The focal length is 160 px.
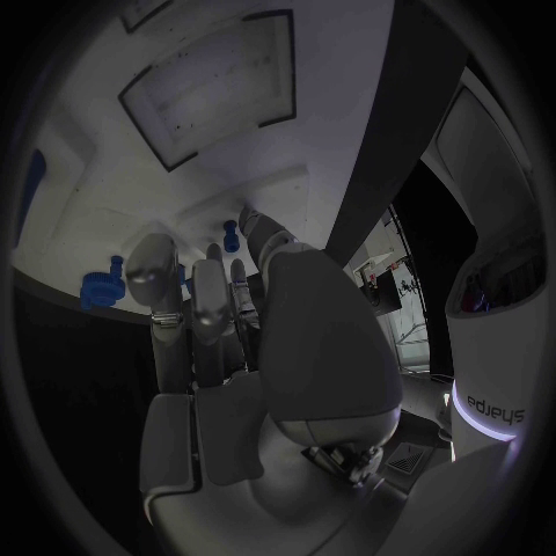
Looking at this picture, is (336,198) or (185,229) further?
(336,198)

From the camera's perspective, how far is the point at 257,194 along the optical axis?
0.11 meters

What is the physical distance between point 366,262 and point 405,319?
8.221ft

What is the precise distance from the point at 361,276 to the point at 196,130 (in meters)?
1.76

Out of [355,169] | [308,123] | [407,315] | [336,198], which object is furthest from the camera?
[407,315]

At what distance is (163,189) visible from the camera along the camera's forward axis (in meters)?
0.09

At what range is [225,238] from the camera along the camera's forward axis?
0.12m

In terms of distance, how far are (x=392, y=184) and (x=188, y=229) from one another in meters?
0.24

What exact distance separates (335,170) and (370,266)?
1669mm

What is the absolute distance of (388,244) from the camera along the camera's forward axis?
1.47 meters

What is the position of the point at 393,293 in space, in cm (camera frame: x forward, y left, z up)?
(135.6, -125.5, -13.1)

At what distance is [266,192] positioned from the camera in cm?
11.4

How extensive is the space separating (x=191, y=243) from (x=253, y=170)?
0.08 meters

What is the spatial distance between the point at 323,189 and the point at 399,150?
0.302 ft

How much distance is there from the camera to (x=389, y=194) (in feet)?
0.57

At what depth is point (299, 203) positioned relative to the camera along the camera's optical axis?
136mm

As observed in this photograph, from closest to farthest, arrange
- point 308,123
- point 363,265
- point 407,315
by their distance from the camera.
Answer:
point 308,123 < point 363,265 < point 407,315

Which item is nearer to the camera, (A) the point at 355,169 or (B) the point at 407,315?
(A) the point at 355,169

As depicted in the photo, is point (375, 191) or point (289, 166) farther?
point (375, 191)

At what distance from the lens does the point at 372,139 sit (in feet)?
0.31

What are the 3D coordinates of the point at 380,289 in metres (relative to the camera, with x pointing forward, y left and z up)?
(1.476, -1.169, -0.096)

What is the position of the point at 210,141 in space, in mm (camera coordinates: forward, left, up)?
(60, 30, 52)

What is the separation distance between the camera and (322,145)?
0.09m
